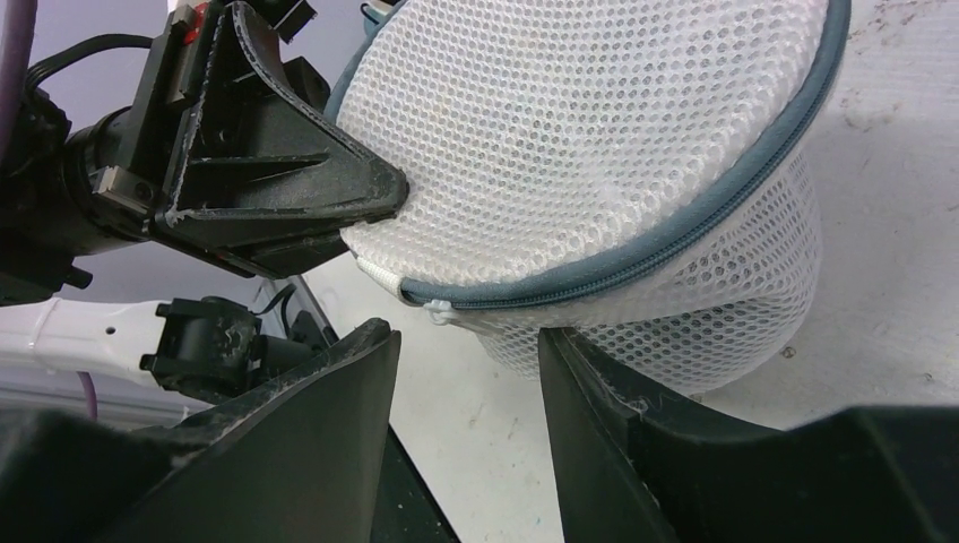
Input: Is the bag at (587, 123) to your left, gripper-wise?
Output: no
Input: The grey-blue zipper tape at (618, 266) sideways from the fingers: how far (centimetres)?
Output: right by 3.7 centimetres
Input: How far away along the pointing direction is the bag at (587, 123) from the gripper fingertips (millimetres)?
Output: about 43 millimetres
